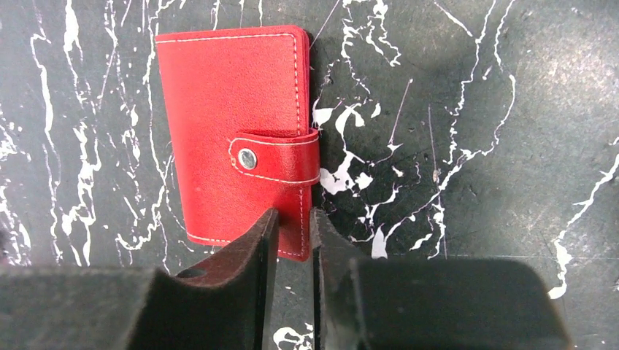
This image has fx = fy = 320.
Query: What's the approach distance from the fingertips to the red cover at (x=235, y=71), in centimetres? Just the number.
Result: 3.6
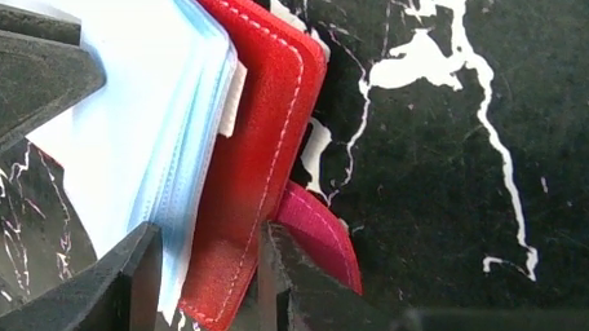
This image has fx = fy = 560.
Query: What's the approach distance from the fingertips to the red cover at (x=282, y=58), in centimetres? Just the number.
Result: 1.4
